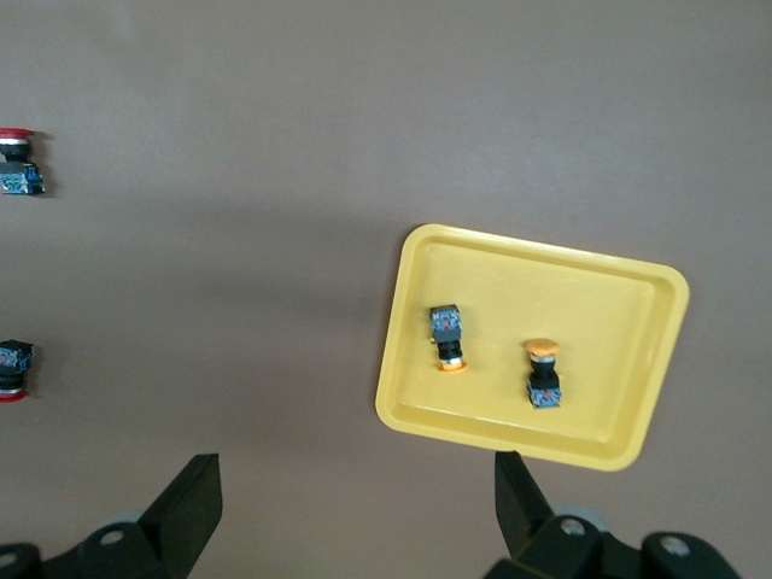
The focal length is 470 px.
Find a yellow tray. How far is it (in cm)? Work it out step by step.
Position in the image: (612, 310)
Opposite edges: (390, 323), (665, 373)
Size in pixels = √((665 − 390)² + (373 − 323)²) = 280 px
Actual size ≈ 33.3 cm
Distance from the camera = focal length × actual size ÷ size in pixels = 470 × 33.3 ÷ 280 = 55.9 cm
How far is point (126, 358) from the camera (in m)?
0.629
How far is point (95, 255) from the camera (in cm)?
60.2
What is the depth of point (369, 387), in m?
0.611
